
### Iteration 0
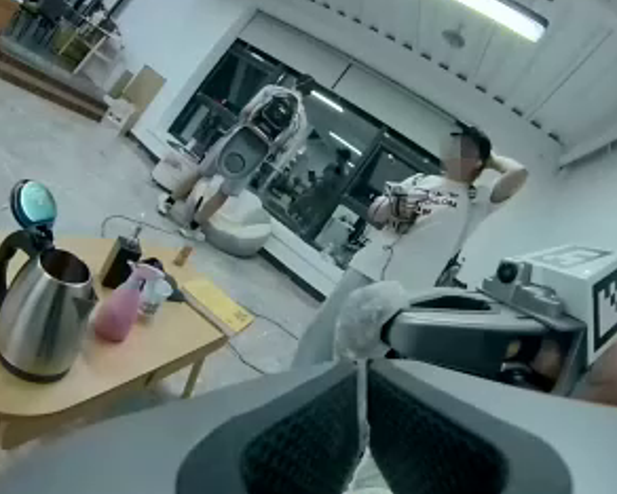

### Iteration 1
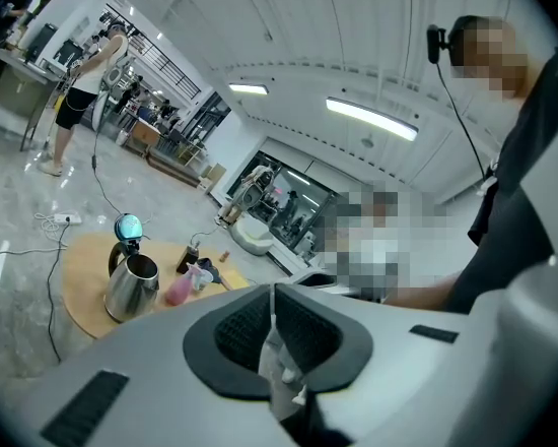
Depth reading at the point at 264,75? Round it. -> About 7ft.
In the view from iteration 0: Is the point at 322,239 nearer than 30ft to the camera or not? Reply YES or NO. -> YES
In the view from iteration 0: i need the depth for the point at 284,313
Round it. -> Close to 9ft.
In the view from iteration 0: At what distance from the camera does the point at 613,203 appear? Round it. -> Maybe 5ft.
